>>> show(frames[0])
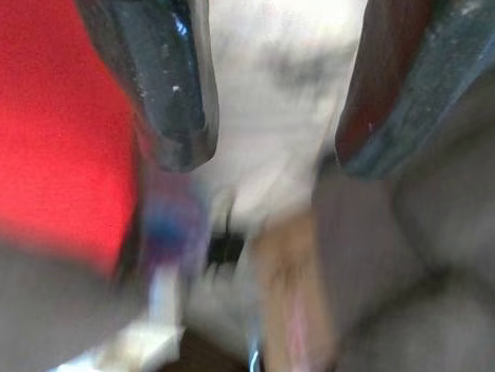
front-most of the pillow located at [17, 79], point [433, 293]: pillow located at [17, 79]
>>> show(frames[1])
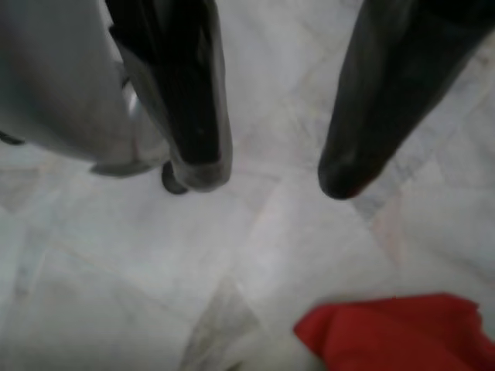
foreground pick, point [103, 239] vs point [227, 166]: point [227, 166]
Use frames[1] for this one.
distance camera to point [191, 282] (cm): 60.8
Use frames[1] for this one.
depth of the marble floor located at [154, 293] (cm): 60.0
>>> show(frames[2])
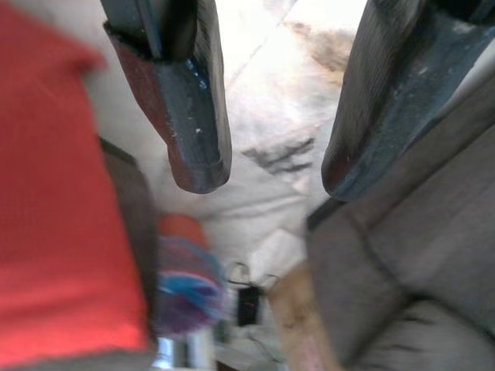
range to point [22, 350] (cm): 27.6
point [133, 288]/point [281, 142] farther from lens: point [281, 142]
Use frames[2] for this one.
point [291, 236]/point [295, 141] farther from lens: point [291, 236]
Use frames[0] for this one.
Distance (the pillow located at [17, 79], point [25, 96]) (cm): 1.3
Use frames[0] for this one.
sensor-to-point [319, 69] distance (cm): 86.1
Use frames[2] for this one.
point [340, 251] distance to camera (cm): 84.5
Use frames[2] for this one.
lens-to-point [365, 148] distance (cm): 6.9
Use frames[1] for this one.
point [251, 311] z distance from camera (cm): 61.7
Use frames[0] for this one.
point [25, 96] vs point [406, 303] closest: point [25, 96]
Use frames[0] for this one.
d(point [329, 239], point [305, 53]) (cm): 38.8
